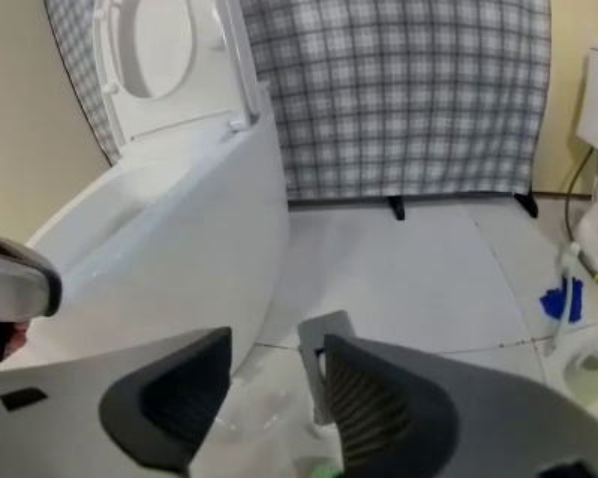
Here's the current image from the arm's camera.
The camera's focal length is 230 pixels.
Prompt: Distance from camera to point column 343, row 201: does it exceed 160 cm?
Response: no

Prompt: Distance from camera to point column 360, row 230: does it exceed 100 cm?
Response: no

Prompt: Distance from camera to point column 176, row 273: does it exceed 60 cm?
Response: no

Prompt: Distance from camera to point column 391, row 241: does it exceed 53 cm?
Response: yes

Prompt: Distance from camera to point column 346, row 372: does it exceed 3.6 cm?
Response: yes

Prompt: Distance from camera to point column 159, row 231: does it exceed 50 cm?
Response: no

